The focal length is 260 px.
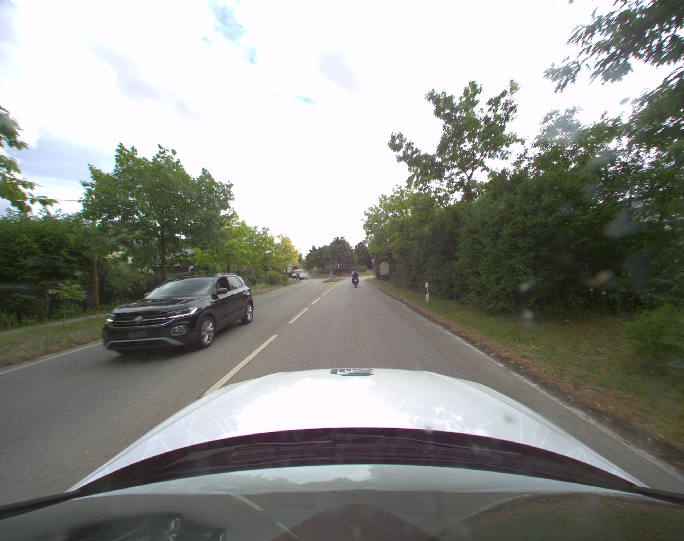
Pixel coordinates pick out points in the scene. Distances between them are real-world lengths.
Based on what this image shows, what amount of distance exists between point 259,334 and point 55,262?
47.8ft

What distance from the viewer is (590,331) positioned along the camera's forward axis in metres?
5.65

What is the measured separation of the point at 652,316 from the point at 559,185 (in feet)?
13.5

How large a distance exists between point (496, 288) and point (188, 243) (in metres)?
14.4

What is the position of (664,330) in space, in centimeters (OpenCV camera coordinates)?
(442, 81, 346)

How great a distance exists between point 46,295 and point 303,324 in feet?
46.6

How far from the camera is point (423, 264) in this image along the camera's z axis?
1533 centimetres

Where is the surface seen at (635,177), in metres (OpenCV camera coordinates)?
(7.66, -2.39, 6.58)

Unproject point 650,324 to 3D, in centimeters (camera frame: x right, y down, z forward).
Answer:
(448, 78, 366)

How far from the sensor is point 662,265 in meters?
5.93

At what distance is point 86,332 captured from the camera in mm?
6884

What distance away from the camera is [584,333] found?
18.6ft

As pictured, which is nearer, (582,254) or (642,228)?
(642,228)

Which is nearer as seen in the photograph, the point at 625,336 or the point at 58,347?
the point at 625,336

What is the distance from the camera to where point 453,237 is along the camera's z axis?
11.2 m

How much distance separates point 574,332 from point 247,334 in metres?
7.46

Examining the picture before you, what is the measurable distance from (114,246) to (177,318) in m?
9.34

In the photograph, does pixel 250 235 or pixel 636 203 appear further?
pixel 250 235

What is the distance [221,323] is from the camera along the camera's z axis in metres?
6.22

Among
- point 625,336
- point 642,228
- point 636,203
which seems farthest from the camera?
point 636,203

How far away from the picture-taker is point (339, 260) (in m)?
64.5

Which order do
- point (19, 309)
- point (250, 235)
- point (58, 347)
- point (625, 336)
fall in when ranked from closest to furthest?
1. point (625, 336)
2. point (58, 347)
3. point (19, 309)
4. point (250, 235)

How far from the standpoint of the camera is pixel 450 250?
11.7 meters
